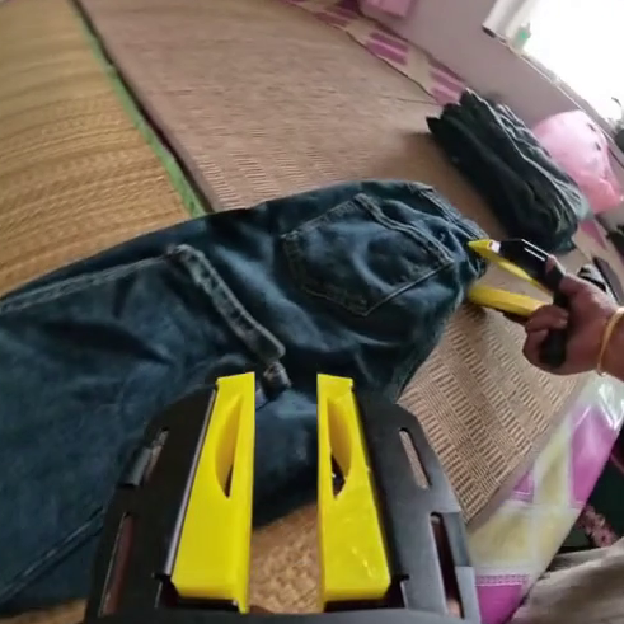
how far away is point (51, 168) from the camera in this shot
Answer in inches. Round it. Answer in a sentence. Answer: Point (51, 168) has a depth from the camera of 17 in.
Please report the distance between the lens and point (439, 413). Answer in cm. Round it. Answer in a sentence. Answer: Looking through the camera, point (439, 413) is about 44 cm away.
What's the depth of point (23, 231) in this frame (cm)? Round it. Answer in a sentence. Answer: From the viewpoint of this photo, point (23, 231) is 36 cm away.
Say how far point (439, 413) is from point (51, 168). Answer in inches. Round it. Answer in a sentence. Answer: The distance from point (439, 413) to point (51, 168) is 25 in.
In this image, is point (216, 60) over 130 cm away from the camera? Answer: nope
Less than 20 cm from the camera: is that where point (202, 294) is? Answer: nope
